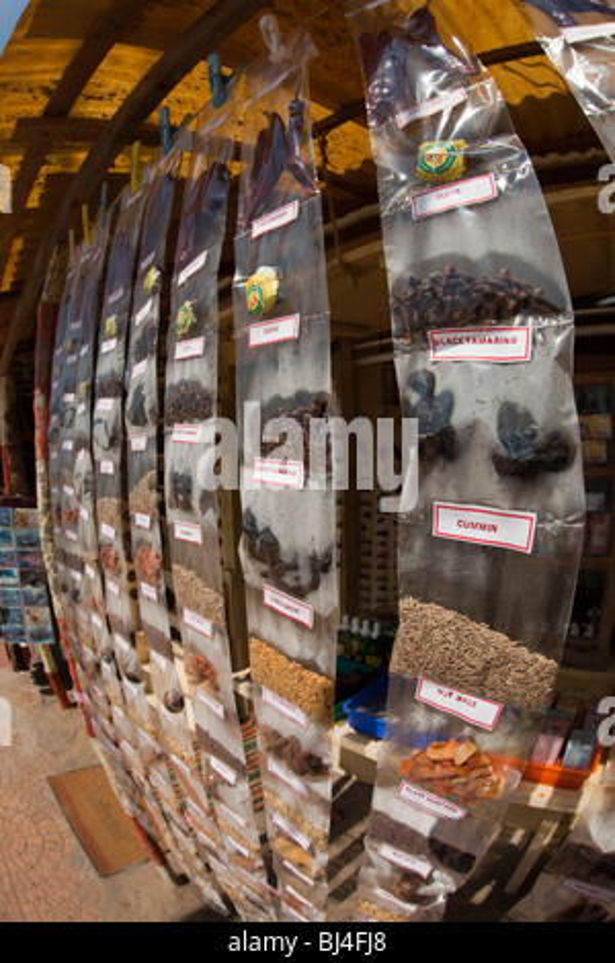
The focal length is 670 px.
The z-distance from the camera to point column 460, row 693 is 42 centimetres.
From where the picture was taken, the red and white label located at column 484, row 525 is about 39 centimetres away.
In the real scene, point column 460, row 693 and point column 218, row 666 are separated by 23 centimetres, point to point.
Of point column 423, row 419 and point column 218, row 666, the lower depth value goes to point column 423, row 419.
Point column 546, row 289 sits 36 centimetres from the camera.
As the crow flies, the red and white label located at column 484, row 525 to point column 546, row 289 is 13 centimetres.
